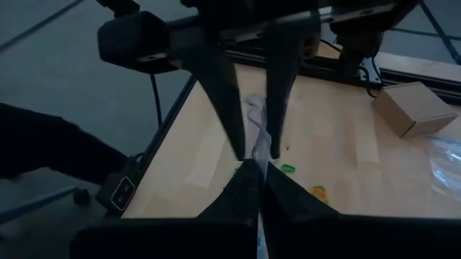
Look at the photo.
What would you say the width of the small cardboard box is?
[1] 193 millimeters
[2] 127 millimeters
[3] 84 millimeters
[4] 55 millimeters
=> 2
